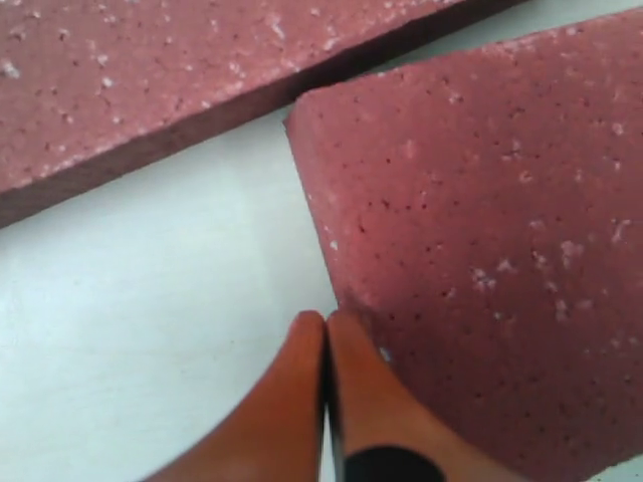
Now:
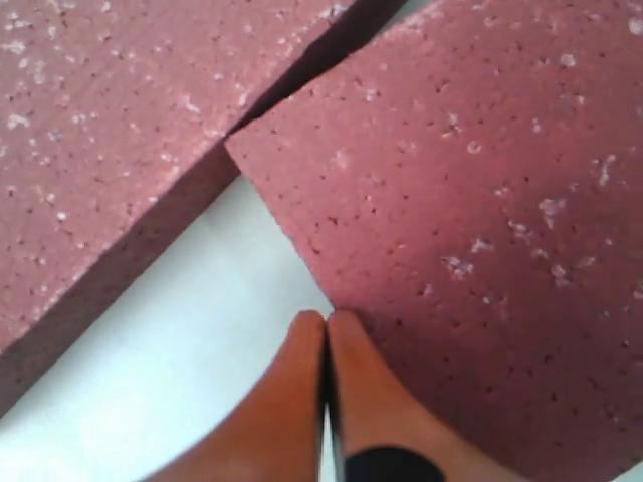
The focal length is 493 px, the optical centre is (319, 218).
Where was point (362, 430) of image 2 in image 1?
on the gripper
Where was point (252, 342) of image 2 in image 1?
[214, 214]
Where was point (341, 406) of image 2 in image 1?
on the gripper
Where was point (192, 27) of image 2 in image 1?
out of view
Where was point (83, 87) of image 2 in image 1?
out of view
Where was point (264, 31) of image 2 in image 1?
out of view
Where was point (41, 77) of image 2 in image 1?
out of view
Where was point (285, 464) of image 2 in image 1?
on the gripper
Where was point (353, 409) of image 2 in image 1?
on the gripper
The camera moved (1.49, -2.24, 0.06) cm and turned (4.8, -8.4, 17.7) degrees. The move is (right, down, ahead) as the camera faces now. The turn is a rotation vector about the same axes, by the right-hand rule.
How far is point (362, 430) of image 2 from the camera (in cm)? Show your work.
In image 1: it moves with the camera, so can't triangulate
Depth ~ 6.9 cm
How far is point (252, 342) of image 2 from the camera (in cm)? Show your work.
In image 1: (214, 214)
Lens distortion: small
Without the rotation = (214, 214) rotated by (-4.8, 8.4, -17.7) degrees = (296, 275)
Disparity in y = 275 - 342 = -67 px
Pixels from centre = 275 - 218 = 57 px
Depth = (focal length * move down - pixels from centre * move ahead) / disparity = (493 * (-2.24) - 57 * 0.06) / (-67) = (-1104.32 - 3.42) / (-67) = -1107.74 / (-67) = 16.5 cm
